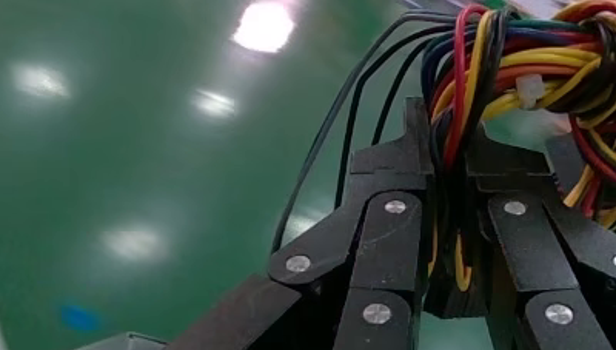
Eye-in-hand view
From the viewpoint of this photo, the spot at (x=279, y=330) is 9cm away.
From the viewpoint of this photo, the spot at (x=270, y=295) is 10cm away.
From the viewpoint of this photo, the spot at (x=562, y=299) is 9cm away.
From the viewpoint of this photo, the spot at (x=498, y=224) is 11cm away.
From the viewpoint of this photo, the spot at (x=558, y=312) is 9cm away.
From the viewpoint of this photo, the spot at (x=508, y=219) is 11cm away.
Taking depth into account, the spot at (x=279, y=330) and the spot at (x=498, y=224) are 4cm apart.
